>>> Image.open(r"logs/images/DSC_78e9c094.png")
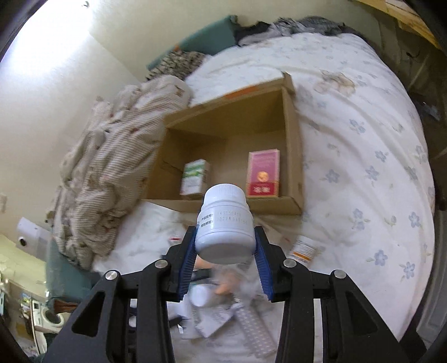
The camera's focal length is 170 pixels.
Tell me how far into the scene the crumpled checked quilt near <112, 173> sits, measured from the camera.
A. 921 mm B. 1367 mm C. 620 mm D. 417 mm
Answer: D. 417 mm
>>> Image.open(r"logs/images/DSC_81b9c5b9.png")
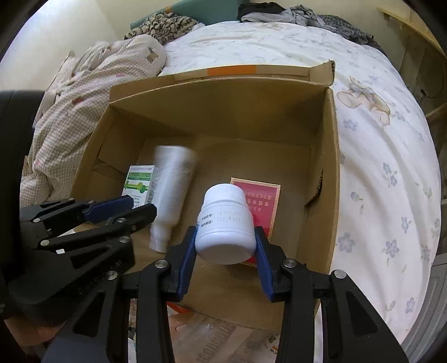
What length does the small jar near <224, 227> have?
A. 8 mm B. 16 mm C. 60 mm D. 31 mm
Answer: C. 60 mm
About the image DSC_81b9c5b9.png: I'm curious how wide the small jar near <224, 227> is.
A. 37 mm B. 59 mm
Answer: A. 37 mm
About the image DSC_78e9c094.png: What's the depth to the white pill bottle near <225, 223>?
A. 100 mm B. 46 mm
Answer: A. 100 mm
